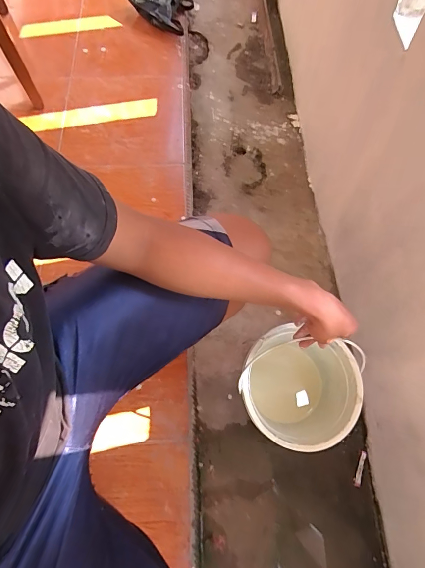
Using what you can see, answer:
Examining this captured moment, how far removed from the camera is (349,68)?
1229mm

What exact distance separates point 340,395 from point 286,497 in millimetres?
255

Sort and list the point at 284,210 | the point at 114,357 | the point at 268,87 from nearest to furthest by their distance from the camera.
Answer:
the point at 114,357 < the point at 284,210 < the point at 268,87

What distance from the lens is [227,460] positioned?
0.815 metres

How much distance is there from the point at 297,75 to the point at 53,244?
4.614 feet

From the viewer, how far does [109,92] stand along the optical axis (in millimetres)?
1159

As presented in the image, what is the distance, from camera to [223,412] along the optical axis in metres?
0.853

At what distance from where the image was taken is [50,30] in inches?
48.72

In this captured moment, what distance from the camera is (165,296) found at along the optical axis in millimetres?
522

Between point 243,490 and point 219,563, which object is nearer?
point 219,563

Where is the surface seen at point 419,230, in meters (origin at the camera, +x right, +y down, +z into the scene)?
(0.341, -0.088, 0.591)

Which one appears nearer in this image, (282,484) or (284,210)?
(282,484)

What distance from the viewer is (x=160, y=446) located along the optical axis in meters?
0.802

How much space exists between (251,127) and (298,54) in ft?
1.391

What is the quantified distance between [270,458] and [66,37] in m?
1.470

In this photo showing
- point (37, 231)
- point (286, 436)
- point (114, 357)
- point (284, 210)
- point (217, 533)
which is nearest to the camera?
point (37, 231)

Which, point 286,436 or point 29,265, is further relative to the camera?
point 286,436

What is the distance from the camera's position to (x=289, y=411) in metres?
0.809

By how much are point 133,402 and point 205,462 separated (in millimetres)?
212

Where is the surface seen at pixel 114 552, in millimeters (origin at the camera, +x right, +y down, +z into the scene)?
(-126, 346, 459)

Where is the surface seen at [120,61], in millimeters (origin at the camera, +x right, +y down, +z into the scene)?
(-312, -752, 1204)

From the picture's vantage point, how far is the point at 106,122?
1.113 meters

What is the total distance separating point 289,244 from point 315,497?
0.640 meters
